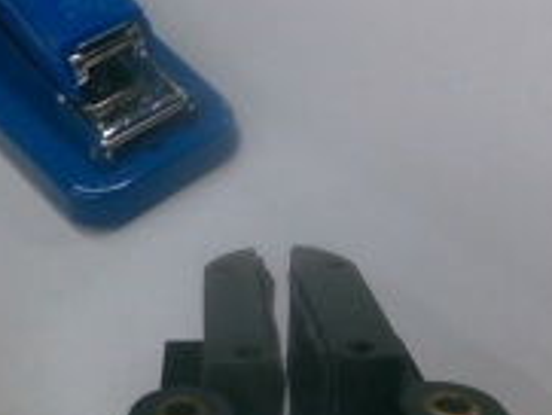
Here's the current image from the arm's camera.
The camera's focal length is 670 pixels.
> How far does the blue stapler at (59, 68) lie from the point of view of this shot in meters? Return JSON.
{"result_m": 0.146}
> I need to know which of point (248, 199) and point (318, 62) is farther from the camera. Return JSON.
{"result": "point (318, 62)"}
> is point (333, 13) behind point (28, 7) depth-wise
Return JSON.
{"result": true}
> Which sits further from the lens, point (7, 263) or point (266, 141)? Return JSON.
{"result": "point (266, 141)"}
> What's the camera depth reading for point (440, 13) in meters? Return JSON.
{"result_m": 0.210}
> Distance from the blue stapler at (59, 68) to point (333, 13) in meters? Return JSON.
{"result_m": 0.095}
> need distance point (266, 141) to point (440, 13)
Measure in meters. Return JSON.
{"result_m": 0.074}
